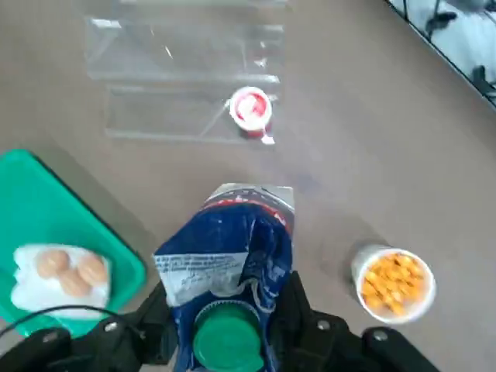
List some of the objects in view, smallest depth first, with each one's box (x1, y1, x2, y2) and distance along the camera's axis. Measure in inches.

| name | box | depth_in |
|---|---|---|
| red and white cap | [229, 87, 272, 136] | 16.1 |
| white cup | [351, 244, 436, 325] | 19.0 |
| clear plastic bag | [86, 19, 284, 81] | 20.4 |
| brown egg | [36, 250, 70, 278] | 20.5 |
| brown egg | [59, 269, 91, 298] | 20.6 |
| clear plastic bag | [106, 81, 281, 145] | 20.7 |
| brown egg | [78, 254, 108, 286] | 20.8 |
| green tray | [0, 150, 146, 336] | 21.6 |

